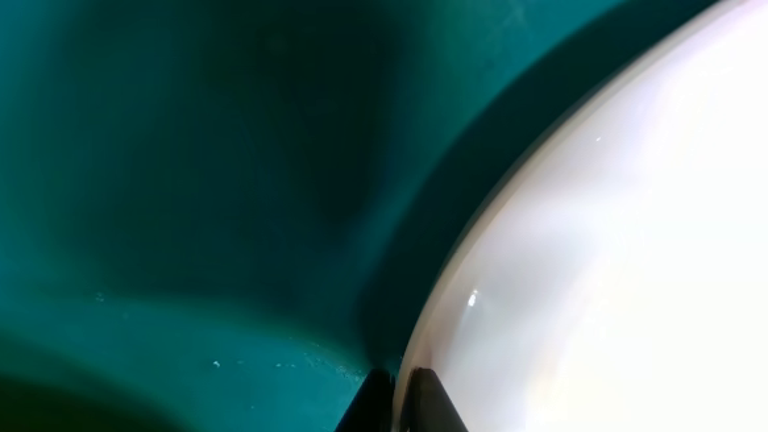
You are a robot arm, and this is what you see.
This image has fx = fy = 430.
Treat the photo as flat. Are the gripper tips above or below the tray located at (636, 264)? below
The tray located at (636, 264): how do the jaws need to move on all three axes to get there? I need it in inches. right: 2.1 in; up: 1.0 in; forward: 0.5 in
